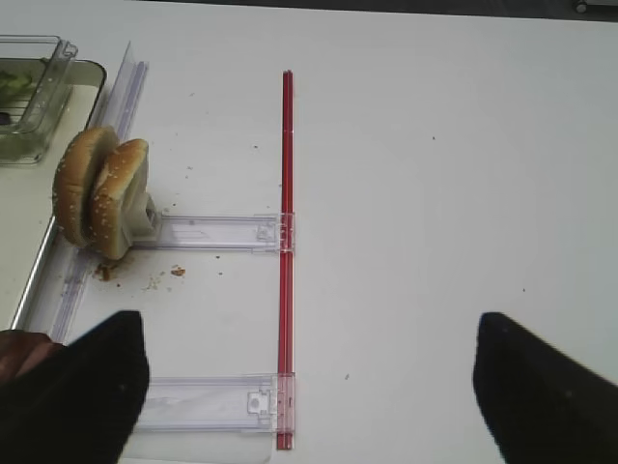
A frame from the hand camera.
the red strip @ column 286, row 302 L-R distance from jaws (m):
0.018 left
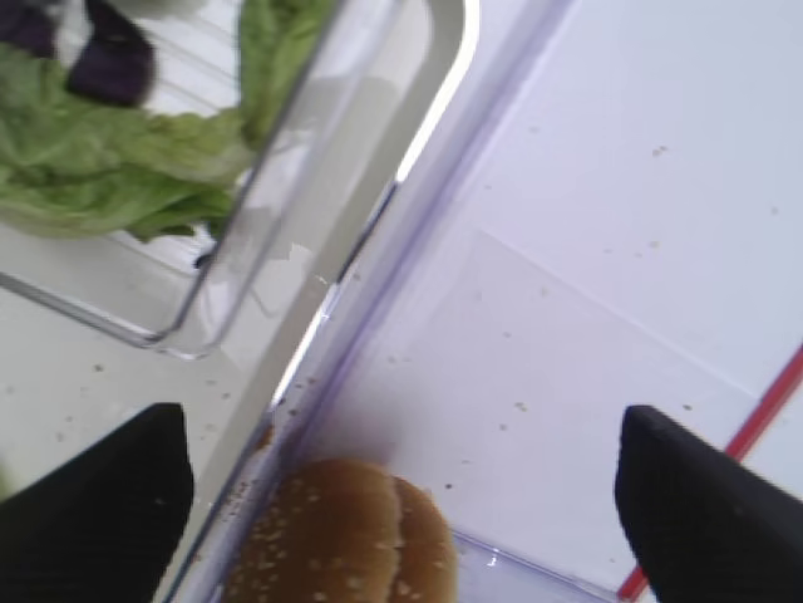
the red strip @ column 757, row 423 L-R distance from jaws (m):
0.147 right
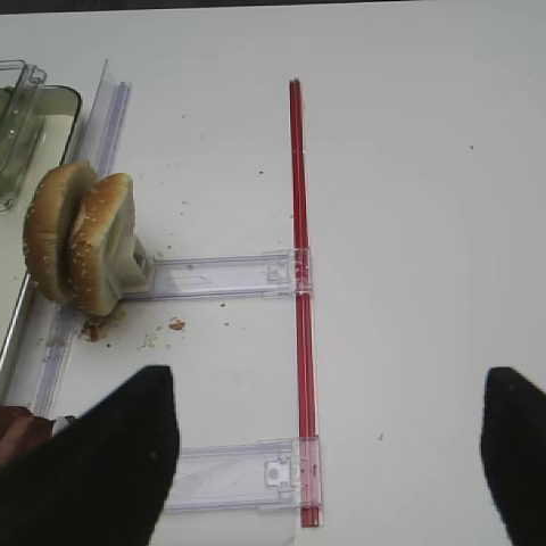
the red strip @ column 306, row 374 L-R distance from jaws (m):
0.014 left
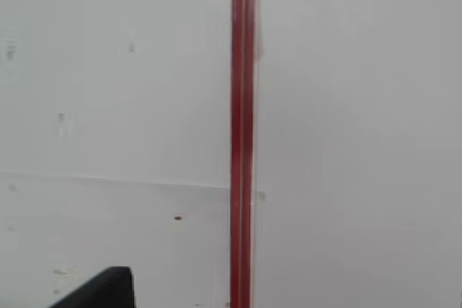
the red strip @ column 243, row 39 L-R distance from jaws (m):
0.025 left
